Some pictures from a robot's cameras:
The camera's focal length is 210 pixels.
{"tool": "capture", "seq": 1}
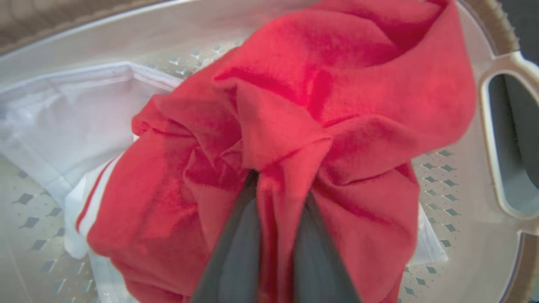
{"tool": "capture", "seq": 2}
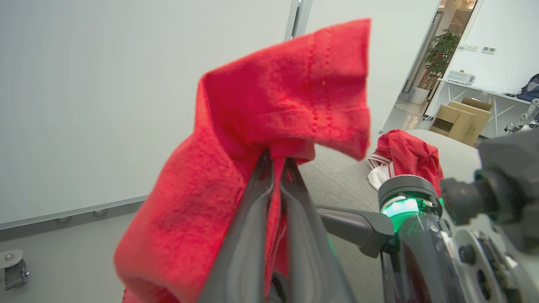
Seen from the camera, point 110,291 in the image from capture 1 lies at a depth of 0.13 m.
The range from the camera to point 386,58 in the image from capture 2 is 1.09 m.
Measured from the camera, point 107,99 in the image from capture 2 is 0.49 m away.
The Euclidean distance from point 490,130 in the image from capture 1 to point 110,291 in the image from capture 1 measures 0.27 m.
